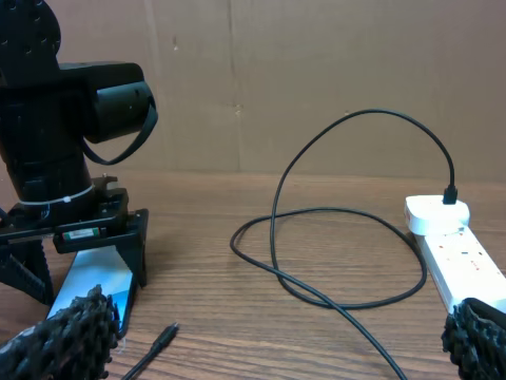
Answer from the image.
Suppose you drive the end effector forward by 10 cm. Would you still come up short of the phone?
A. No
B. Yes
B
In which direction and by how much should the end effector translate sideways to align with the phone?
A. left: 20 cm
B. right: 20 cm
A
